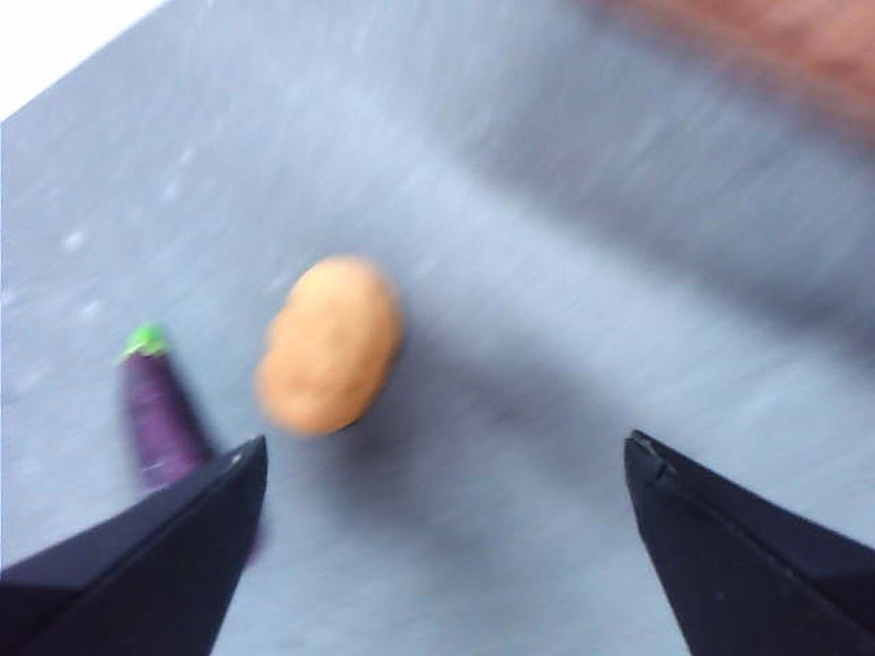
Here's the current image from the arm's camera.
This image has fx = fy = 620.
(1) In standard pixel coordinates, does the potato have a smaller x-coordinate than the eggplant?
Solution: no
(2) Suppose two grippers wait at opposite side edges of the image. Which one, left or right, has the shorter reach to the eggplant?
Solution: left
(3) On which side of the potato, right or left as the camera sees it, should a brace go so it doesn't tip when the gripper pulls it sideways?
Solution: right
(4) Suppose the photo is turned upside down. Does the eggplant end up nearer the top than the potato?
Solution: yes
